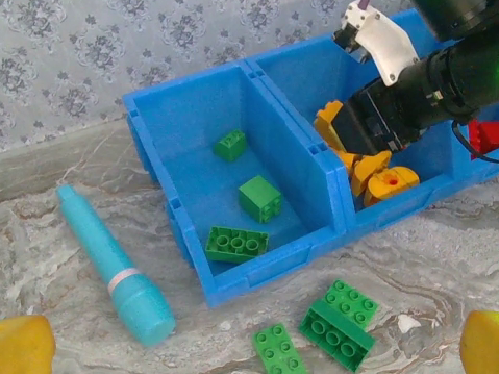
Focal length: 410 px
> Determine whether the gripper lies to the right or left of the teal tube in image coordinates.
right
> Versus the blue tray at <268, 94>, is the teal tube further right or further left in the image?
left
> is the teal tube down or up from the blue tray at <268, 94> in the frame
down
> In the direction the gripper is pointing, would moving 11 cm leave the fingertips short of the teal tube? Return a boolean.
true
